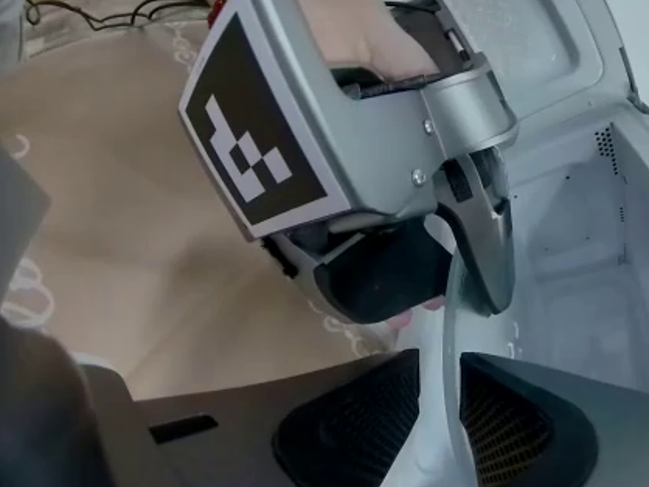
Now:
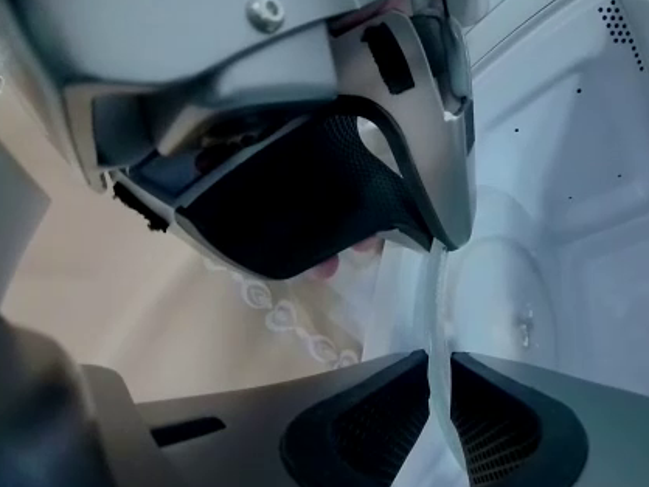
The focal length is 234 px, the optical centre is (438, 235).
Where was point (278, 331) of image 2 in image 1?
[335, 332]
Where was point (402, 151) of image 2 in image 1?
[463, 240]
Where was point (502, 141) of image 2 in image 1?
hidden
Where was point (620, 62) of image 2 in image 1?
[601, 167]
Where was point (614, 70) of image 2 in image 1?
[596, 170]
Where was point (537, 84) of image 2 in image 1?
[539, 173]
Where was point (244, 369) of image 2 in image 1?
[310, 361]
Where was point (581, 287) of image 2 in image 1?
[547, 320]
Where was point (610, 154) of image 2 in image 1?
[583, 222]
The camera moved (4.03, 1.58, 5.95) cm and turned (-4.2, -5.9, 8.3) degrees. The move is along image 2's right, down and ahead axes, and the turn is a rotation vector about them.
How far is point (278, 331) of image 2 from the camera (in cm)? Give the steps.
Same point in image 1: (335, 332)
Lens distortion: too large to triangulate
Depth by eye ≈ 11.2 cm
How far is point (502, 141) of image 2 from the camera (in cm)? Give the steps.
Same point in image 1: hidden, so can't triangulate
Depth by eye ≈ 20.6 cm
